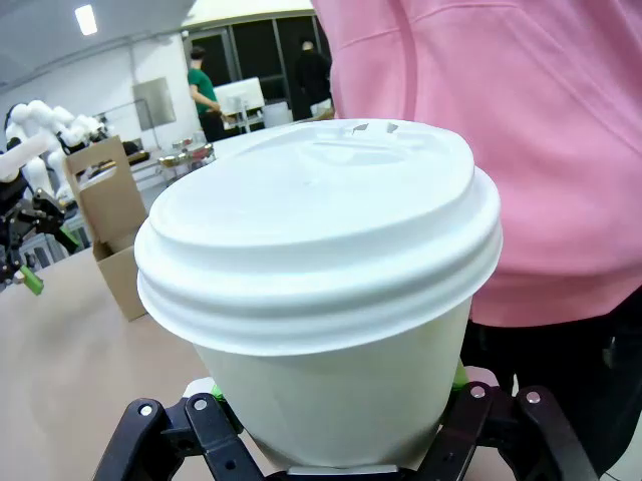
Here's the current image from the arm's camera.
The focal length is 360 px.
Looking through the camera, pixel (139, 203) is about 478 millimeters away.
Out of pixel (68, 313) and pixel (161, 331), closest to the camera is pixel (161, 331).
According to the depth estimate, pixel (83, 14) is 2892 millimeters from the camera.
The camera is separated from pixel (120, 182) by 450 millimeters.
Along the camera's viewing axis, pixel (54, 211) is 401 millimeters out.
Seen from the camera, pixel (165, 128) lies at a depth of 5441 millimeters.
